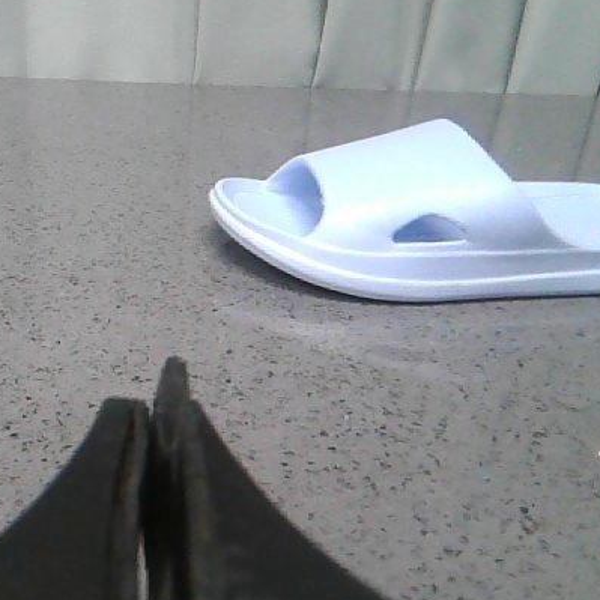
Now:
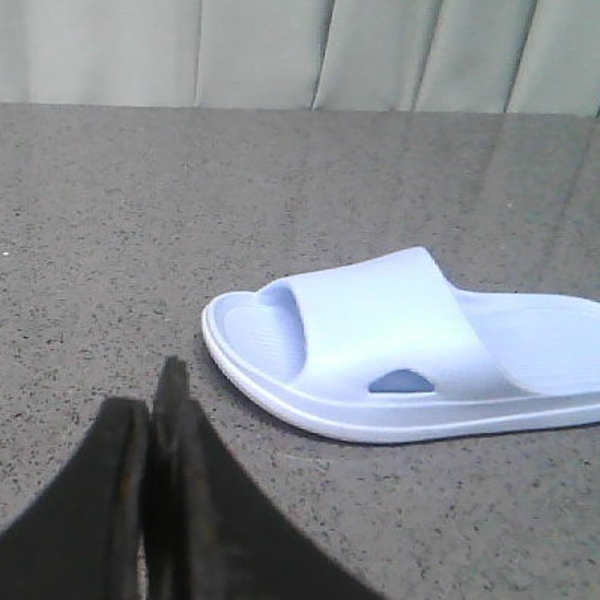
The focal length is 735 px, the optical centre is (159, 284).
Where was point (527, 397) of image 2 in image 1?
[566, 250]
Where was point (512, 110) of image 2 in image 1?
[511, 91]
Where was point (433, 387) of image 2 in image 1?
[464, 234]
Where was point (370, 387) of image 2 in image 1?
[394, 236]
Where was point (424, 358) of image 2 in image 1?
[453, 202]
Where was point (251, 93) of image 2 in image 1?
[251, 72]
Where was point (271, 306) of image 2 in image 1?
[283, 194]
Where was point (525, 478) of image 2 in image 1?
[570, 330]
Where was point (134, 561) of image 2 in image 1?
on the gripper
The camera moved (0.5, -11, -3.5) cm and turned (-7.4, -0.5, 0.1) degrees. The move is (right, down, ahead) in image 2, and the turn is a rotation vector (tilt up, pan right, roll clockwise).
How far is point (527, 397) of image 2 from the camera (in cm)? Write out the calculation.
Match in image 1: (566, 250)
Lens distortion: small
Corrected for the turn = (566, 250) rotated by (7.4, 0.5, -0.1) degrees = (580, 153)
Disparity in y = 153 - 397 = -244 px
Pixels from centre = 153 - 284 = -131 px
Depth = (focal length * move down - pixels from centre * move ahead) / disparity = (735 * (-11) - (-131) * (-3.5)) / (-244) = (-8085 - 458.5) / (-244) = -8543.5 / (-244) = 35.0 cm
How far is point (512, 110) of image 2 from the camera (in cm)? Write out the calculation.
Match in image 1: (511, 91)
Lens distortion: small
Corrected for the turn = (511, 91) rotated by (7.4, 0.5, -0.1) degrees = (534, -16)
Disparity in y = -16 - 110 = -126 px
Pixels from centre = -16 - 284 = -300 px
Depth = (focal length * move down - pixels from centre * move ahead) / disparity = (735 * (-11) - (-300) * (-3.5)) / (-126) = (-8085 - 1050) / (-126) = -9135 / (-126) = 72.5 cm
